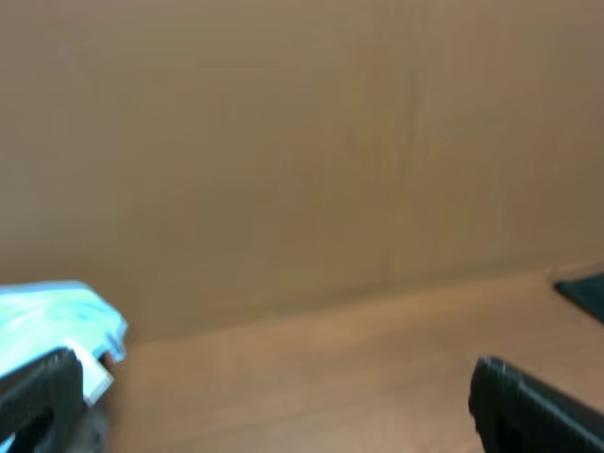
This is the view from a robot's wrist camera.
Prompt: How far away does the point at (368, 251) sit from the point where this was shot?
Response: ~63.9 centimeters.

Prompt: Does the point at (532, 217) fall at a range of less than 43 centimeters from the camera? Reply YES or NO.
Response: NO.

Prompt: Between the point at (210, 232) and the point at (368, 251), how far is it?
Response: ~25.1 centimeters.

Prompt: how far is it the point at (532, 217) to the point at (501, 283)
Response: ~13.4 centimeters.

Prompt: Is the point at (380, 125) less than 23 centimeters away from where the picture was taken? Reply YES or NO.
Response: NO.

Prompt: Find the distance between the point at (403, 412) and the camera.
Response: ~48.6 centimeters.

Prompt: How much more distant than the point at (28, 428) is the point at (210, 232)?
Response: ~44.5 centimeters.

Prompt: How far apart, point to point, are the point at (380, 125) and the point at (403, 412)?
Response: ~35.4 centimeters.

